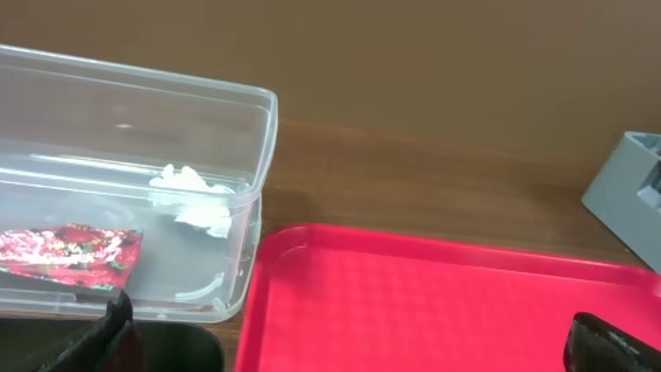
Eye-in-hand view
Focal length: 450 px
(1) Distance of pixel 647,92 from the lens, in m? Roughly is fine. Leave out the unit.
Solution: 0.63
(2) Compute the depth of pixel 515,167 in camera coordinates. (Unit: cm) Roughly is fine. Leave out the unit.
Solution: 61
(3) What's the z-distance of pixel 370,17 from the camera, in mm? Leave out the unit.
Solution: 552
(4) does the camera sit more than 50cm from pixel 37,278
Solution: no
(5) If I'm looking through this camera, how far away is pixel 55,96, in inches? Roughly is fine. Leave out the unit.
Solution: 16
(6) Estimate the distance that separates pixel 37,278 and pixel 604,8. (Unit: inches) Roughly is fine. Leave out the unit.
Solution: 27
